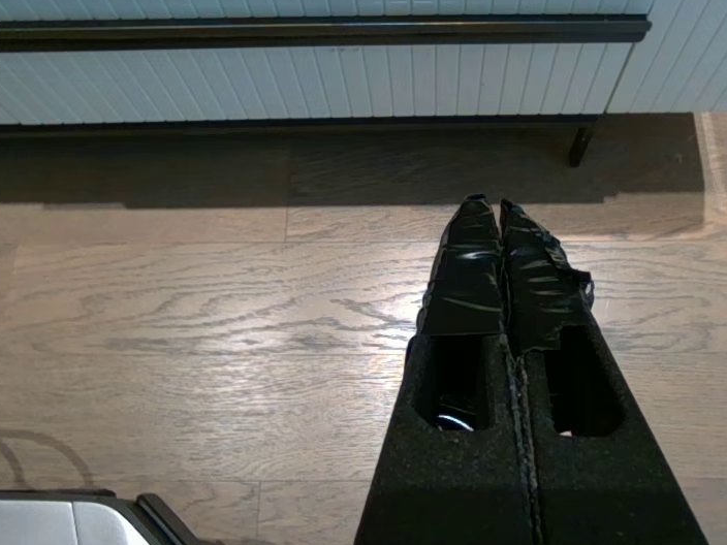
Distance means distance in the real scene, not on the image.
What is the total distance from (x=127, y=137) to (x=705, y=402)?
736 mm

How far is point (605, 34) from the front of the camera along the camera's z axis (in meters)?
0.521

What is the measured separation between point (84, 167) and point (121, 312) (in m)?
0.196

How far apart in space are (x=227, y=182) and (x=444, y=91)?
304 millimetres

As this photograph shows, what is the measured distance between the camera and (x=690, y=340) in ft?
2.234

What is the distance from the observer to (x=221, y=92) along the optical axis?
2.142 feet

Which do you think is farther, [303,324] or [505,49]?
[303,324]

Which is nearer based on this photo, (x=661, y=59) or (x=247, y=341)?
(x=661, y=59)

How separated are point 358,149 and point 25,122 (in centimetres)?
35.3

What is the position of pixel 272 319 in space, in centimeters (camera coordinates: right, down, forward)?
(-9.9, 5.1, 74.8)

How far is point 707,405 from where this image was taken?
0.657 meters

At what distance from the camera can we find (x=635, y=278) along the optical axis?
0.711 m

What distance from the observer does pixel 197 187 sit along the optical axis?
0.813 meters

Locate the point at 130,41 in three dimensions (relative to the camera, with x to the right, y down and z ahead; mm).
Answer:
(-189, -190, 561)

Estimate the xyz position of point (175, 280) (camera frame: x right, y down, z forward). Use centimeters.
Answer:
(-21.1, 0.8, 77.8)

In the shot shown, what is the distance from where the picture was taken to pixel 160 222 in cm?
80.4

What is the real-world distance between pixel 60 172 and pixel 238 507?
0.457 meters

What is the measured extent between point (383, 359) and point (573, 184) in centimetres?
30.1

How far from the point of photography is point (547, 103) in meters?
0.644

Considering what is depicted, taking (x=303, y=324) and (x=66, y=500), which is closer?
(x=66, y=500)

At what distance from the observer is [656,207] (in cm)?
73.5
